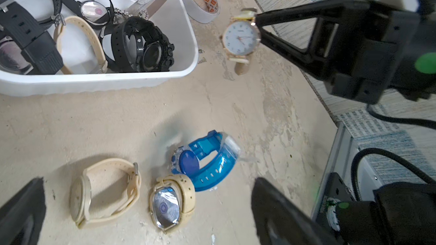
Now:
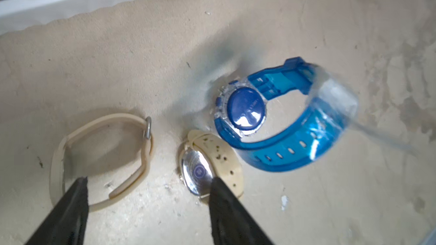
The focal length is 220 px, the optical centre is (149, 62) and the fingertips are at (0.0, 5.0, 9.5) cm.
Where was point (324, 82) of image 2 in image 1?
[226, 137]
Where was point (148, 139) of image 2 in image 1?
[137, 175]
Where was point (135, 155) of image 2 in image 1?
[121, 194]
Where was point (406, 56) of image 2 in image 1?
[262, 146]
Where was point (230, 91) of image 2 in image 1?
[179, 152]
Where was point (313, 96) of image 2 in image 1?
[223, 143]
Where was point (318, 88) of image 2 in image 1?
[223, 140]
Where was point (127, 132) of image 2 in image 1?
[117, 177]
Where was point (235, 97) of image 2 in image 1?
[182, 156]
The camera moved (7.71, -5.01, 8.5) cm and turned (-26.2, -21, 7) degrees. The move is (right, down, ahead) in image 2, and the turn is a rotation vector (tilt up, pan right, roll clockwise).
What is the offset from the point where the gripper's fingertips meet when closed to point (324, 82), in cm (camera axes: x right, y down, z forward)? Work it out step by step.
In image 1: (226, 137)
Lens distortion: small, but non-square pixels can throw off triangulation
Depth by eye ≈ 10.5 cm
Right of the camera = (x - centre x) × depth / focal length = (324 - 149) × 10.5 / 220 = 8.4 cm
Down from the camera = (y - centre y) × depth / focal length = (82 - 62) × 10.5 / 220 = 1.0 cm
From the fingertips = (right, down, depth) - fingertips = (8.4, 1.0, 10.5) - (0.0, 5.0, 9.5) = (8.4, -4.0, 1.0) cm
If I closed now, would that point be between the fingertips? no
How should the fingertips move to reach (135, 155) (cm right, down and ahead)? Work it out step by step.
In image 1: (121, 194)
Lens distortion: small
Corrected for the turn = (121, 194) rotated by (26.2, 21, -7) degrees = (211, 79)
Disparity in x = 211 - 135 = 76 px
Pixels from centre = 211 - 149 = 62 px
Depth = (focal length × move right - pixels from centre × move ahead) / disparity = (220 × 7.71 - 62 × 8.5) / 76 = (1696.2 - 527) / 76 = 1169.2 / 76 = 15.4 cm
Right of the camera ≈ -1.0 cm
Down from the camera ≈ 6.1 cm
From the fingertips = (right, down, depth) - fingertips = (-1.0, 6.1, 15.4) - (0.0, 5.0, 9.5) = (-1.0, 1.1, 5.9) cm
If I closed now, would that point be between the fingertips? no
